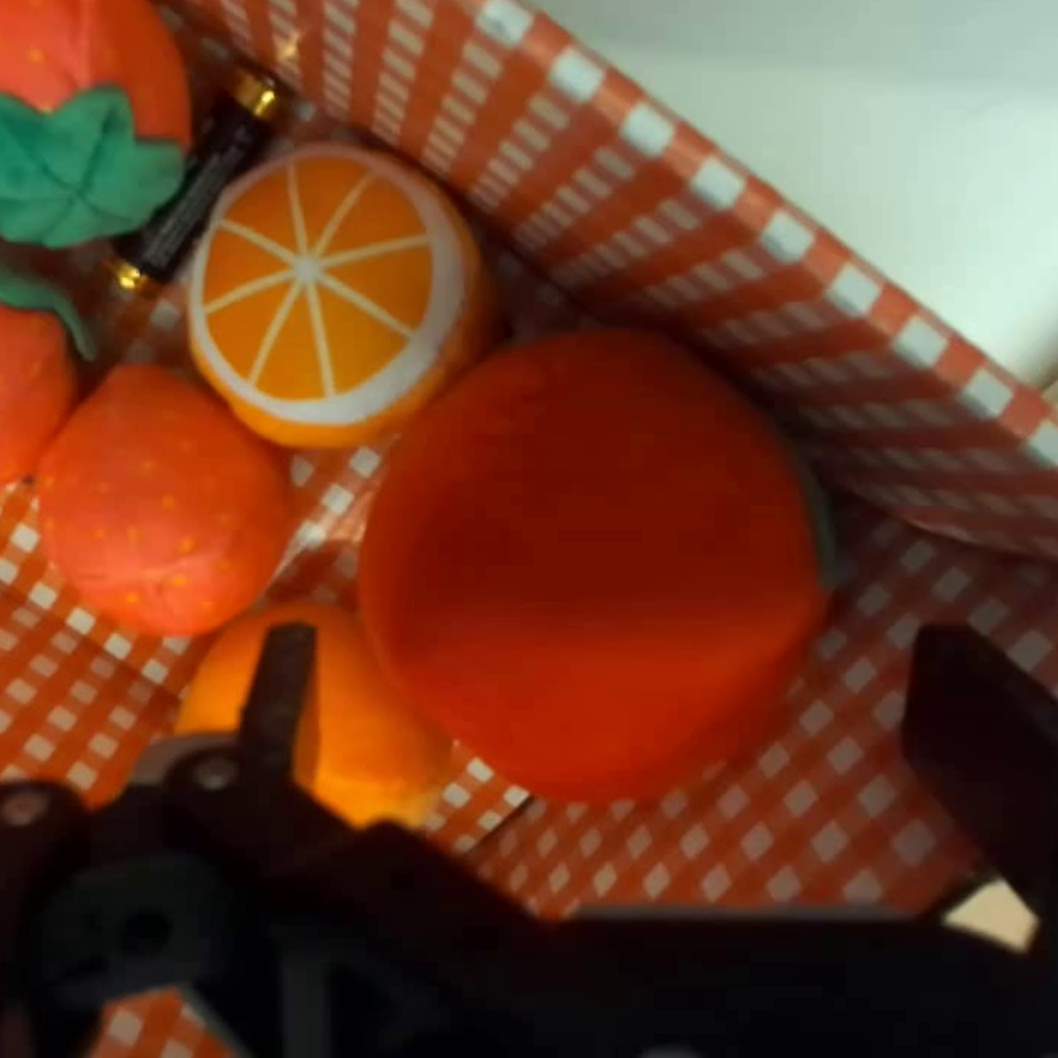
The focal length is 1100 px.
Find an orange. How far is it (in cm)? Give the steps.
Position in the image: (339, 282)
Edge pixels: (218, 391), (442, 193)
Size in the image = √((442 − 218)² + (391 − 193)²) = 299 px
True size ≈ 5.4 cm
Distance = focal length × true size ÷ size in the image = 1100 × 5.4 ÷ 299 = 19.9 cm
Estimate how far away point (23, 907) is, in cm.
9.5
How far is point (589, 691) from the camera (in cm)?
17.0
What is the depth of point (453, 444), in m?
0.179
